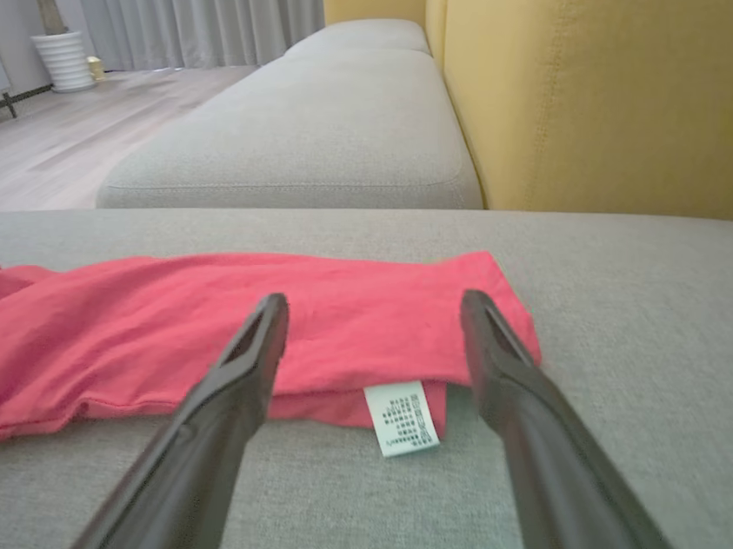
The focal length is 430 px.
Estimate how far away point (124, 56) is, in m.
3.527
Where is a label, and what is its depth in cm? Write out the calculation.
Position in the image: (403, 418)
Edges: (392, 384), (411, 453)
Size in the image = √((411 - 392)² + (453 - 384)²) = 72 px
Actual size ≈ 3.0 cm
Depth = focal length × actual size / size in the image = 430 × 3.0 / 72 = 17.9 cm
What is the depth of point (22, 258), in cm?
34.2
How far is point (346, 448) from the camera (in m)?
0.188
